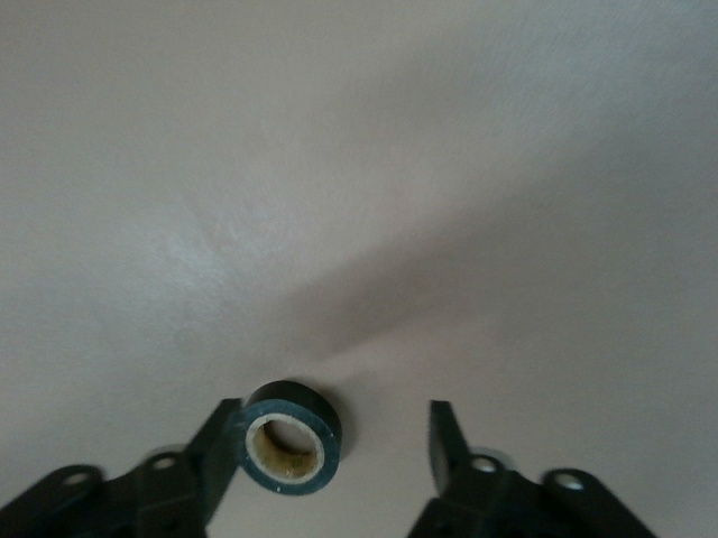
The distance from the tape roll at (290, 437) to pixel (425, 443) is 7 cm.
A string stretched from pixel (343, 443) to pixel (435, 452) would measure 10 cm.
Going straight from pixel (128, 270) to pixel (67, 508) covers 13 cm.
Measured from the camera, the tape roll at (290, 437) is 23 cm away.
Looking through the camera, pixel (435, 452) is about 14 cm away.
